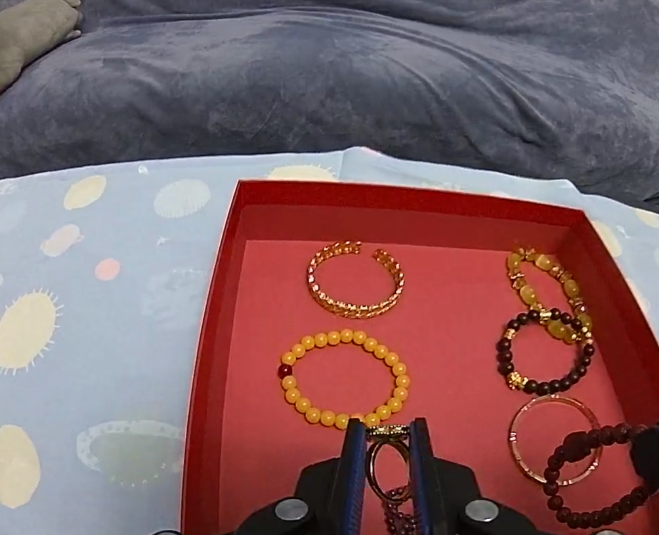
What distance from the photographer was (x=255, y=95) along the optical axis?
2.264 feet

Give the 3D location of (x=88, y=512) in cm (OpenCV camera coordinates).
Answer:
(-12.4, 11.2, 15.3)

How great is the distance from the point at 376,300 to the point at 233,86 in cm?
58.9

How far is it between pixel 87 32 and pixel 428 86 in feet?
3.241

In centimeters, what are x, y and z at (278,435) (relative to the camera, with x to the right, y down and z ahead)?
(-2.6, 8.0, 18.9)

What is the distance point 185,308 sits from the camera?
24.1cm

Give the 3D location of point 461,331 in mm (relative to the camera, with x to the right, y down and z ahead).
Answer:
(79, 37, 238)

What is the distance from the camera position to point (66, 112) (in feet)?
2.151

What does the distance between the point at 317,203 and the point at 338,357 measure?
0.098 metres

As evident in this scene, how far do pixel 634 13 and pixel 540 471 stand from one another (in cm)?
137.1

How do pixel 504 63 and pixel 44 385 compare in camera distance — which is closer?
pixel 44 385

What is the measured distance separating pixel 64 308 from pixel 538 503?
30.5cm

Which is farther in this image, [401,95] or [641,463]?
[401,95]

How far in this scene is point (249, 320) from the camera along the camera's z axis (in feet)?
0.772

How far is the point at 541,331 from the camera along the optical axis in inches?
9.50

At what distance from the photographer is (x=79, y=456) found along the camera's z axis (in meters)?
0.172

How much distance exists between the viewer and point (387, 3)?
90.7cm

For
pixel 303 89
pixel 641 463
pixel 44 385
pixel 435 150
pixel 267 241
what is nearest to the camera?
pixel 641 463

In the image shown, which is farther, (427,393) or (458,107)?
(458,107)

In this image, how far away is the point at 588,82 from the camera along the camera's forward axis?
0.782 m

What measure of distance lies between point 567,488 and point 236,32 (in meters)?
0.930

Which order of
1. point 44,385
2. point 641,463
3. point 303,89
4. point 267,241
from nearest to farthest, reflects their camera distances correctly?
point 641,463 < point 44,385 < point 267,241 < point 303,89

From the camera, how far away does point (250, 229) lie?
272mm
